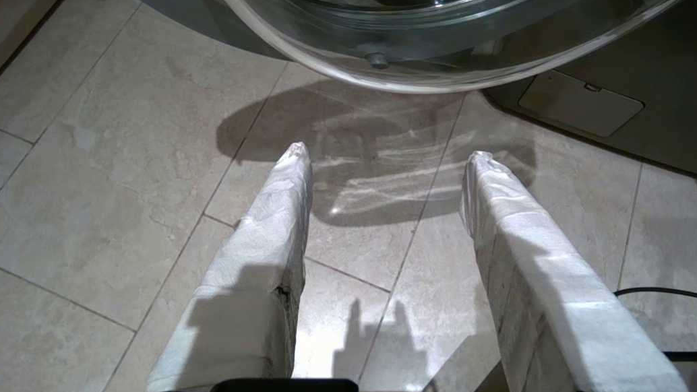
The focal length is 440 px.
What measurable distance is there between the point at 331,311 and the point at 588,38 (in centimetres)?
52.4

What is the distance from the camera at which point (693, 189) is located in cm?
78.3

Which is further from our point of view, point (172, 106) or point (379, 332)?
point (172, 106)

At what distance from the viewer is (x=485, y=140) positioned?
2.665 feet

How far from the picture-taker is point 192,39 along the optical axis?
2.885 feet

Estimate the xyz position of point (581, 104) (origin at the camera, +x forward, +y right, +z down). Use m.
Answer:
(0.721, 0.377, -0.150)

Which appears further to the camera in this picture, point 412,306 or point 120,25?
point 120,25

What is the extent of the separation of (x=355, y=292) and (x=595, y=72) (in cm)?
49.4

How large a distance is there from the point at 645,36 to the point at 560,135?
263 millimetres

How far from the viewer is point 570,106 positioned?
73.4cm

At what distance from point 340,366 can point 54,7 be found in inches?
35.55

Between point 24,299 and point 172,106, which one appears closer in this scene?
point 24,299

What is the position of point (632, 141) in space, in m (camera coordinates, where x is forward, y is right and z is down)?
(0.754, 0.481, -0.094)

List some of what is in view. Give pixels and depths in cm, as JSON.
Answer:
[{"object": "floor tiles", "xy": [86, 146], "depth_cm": 80.1}]

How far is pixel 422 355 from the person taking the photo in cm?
68.5

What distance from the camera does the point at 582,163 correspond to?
31.43 inches

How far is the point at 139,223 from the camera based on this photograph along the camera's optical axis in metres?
0.75

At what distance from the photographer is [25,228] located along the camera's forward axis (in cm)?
75.2
